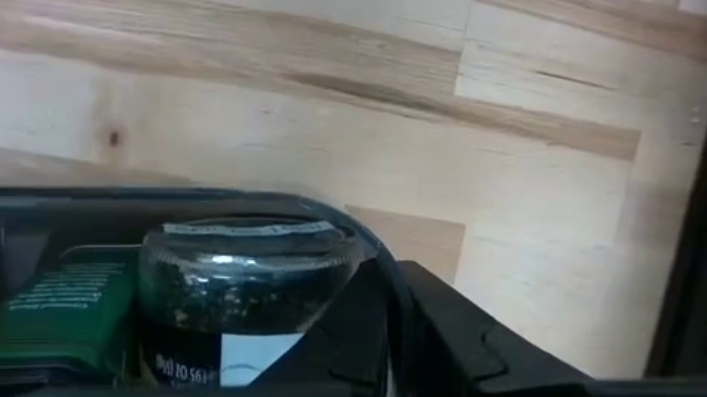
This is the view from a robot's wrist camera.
[request] How deep is the dark bin near (x=18, y=219) relative to the fingertips, in the gripper's pointing direction?
[reply] 50 mm
[request] Sideways, where's the dark bin near (x=18, y=219) compared to the fingertips?
[reply] left by 121 mm
